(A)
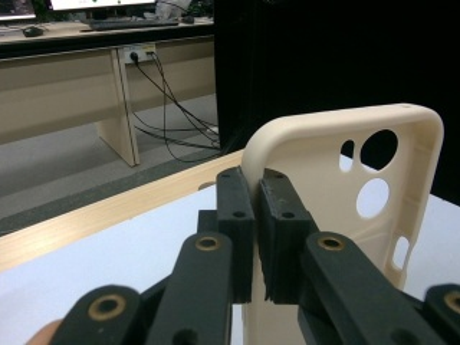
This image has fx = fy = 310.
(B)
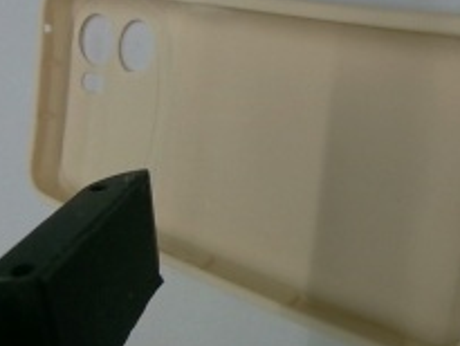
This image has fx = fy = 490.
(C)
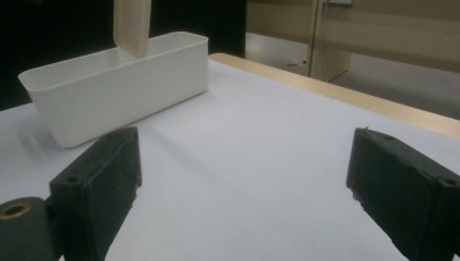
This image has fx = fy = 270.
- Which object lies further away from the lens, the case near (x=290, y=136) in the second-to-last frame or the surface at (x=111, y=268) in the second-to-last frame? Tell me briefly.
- The case near (x=290, y=136) in the second-to-last frame is further.
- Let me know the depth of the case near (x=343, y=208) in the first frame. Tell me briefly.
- 17.9 centimeters, roughly.
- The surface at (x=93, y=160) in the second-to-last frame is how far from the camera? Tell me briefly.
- Close to 18.9 centimeters.
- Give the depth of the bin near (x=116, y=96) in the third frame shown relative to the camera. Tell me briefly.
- 37.5 centimeters, roughly.
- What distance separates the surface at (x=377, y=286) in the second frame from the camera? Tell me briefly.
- It's 12.3 centimeters away.
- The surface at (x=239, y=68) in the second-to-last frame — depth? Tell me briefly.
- Around 14.6 centimeters.
